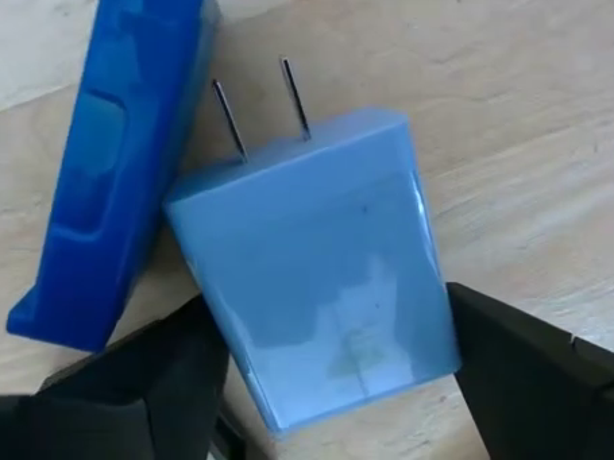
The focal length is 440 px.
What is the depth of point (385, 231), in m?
0.077
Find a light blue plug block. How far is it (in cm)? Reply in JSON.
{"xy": [302, 225], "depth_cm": 7.6}
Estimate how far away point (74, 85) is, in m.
0.078
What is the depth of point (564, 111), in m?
0.088
